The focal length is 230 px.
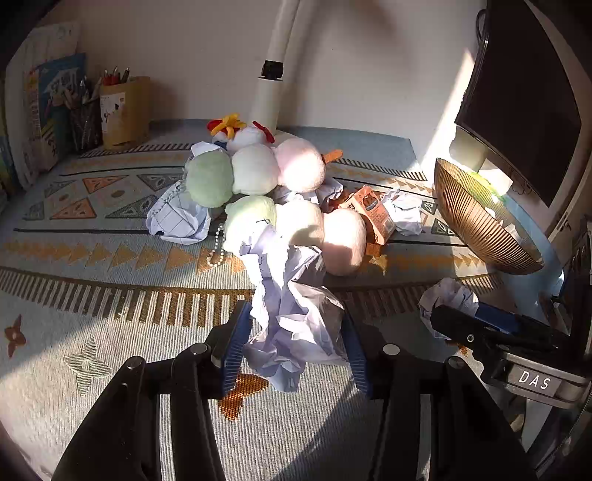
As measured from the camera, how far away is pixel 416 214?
0.223 meters

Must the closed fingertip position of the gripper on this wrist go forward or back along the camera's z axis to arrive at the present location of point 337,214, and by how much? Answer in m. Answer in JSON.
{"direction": "forward", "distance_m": 0.043}

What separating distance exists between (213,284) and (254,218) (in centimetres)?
5.6

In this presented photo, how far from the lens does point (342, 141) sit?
1.343ft

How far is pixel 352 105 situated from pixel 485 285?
0.394 m

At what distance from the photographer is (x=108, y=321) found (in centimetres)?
11.0

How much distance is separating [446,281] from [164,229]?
0.229m

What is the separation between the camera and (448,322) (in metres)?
0.115

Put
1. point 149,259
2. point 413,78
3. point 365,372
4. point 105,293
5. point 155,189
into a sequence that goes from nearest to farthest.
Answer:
point 365,372 → point 105,293 → point 149,259 → point 155,189 → point 413,78

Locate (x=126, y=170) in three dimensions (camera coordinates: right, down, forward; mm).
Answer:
(-225, -103, 234)

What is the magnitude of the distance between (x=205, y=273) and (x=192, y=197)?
0.189 feet

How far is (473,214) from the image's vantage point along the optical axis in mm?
210

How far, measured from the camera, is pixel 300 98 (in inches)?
14.20

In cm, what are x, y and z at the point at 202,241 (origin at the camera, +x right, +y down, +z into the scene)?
(-7.6, -0.5, 18.0)

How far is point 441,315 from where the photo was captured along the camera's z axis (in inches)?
4.84

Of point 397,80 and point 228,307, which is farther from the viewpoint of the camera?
point 397,80

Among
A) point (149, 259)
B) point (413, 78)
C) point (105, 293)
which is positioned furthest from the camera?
point (413, 78)

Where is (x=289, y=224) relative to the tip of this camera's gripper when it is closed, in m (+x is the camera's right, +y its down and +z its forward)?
(-0.002, -0.051, 0.034)

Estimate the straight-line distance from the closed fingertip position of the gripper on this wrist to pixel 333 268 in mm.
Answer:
56

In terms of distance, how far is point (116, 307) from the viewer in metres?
0.119

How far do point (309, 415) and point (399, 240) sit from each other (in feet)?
0.673

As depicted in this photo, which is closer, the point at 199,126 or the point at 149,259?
the point at 149,259

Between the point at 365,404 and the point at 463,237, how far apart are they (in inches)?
10.41

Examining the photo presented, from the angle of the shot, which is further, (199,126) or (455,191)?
(199,126)

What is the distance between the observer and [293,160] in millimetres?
163

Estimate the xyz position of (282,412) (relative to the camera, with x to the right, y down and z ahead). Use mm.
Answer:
(-6, 93, 103)

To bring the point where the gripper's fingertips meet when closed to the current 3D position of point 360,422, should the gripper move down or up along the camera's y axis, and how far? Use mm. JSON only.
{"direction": "down", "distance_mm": 72}
